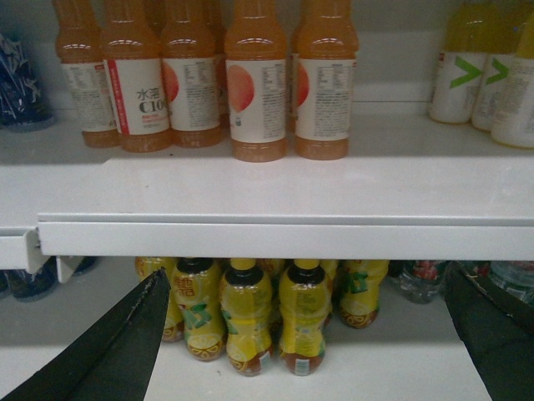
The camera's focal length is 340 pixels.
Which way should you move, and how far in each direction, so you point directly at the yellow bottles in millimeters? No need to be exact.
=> 40 mm to the left, 261 mm down
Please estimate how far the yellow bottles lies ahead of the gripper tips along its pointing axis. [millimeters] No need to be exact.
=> 209 mm
